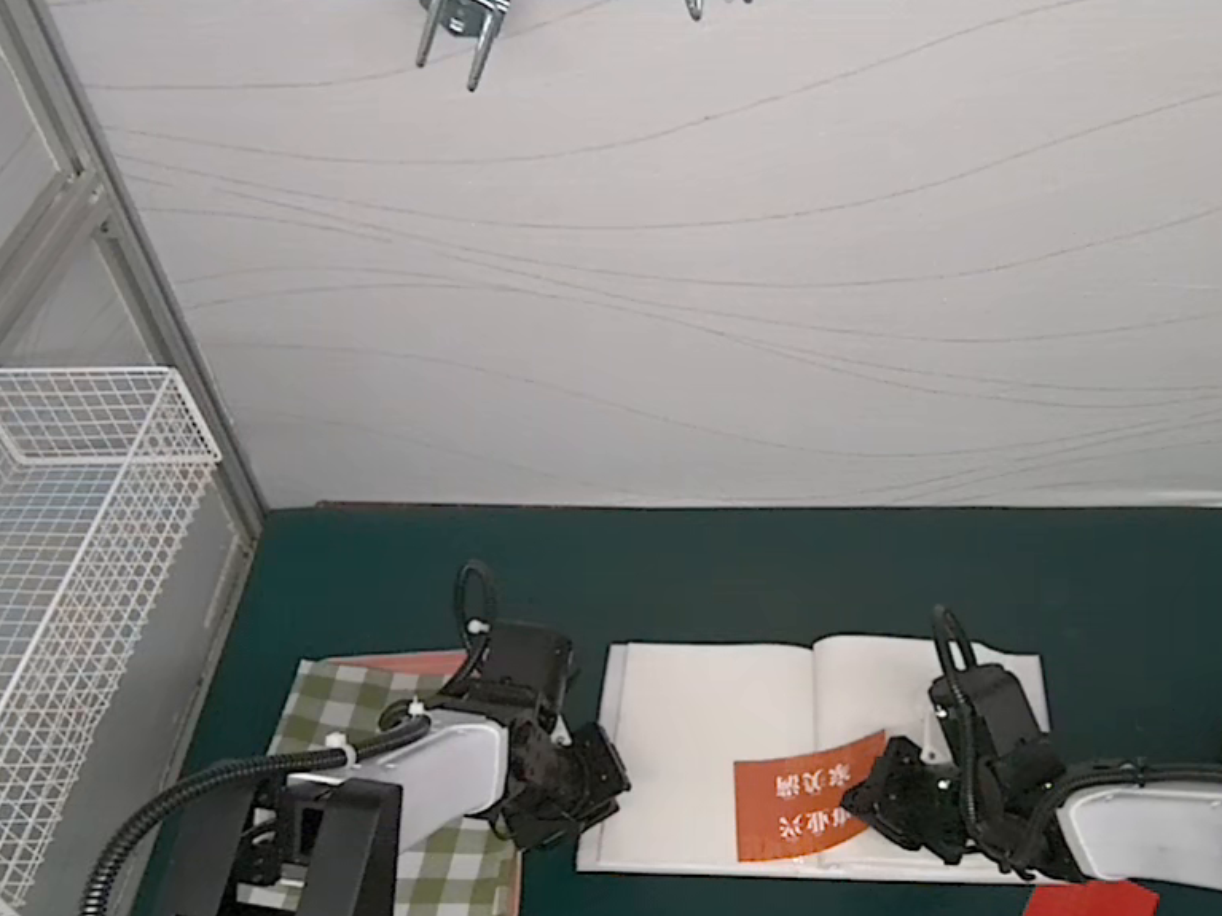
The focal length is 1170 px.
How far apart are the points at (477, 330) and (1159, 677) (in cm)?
71.8
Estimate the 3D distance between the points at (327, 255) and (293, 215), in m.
0.04
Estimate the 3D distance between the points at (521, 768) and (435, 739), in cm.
9.6
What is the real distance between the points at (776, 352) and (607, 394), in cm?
17.6
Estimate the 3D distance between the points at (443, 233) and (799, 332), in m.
0.33
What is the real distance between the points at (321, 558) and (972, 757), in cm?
77.1
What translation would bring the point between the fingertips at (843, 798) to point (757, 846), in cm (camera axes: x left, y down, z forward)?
7.3, 4.0, -0.1
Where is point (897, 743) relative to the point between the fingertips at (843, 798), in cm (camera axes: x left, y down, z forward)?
-3.6, -5.6, -8.9
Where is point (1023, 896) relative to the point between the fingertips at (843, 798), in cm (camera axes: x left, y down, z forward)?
-14.8, 7.8, -2.0
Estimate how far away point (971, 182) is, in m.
0.97
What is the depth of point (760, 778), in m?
1.02
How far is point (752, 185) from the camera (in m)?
0.99
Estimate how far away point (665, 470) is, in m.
1.23
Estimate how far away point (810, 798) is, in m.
1.01
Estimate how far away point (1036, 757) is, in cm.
79.8
